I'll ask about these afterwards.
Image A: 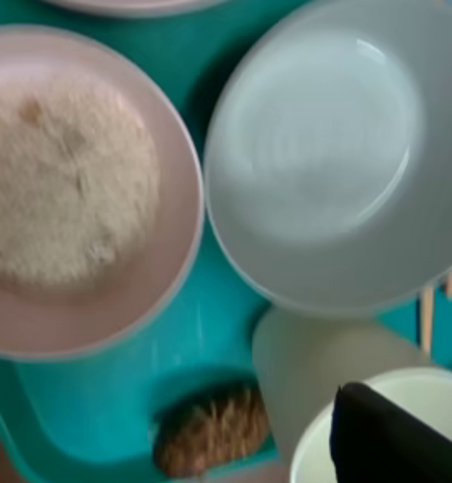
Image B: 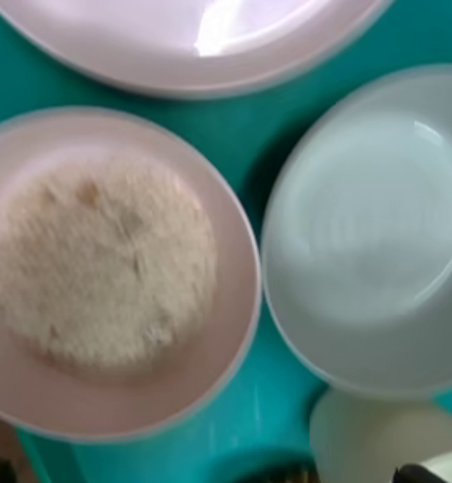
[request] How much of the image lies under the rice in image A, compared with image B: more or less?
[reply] more
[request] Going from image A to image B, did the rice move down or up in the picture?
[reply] down
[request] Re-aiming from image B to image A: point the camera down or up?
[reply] down
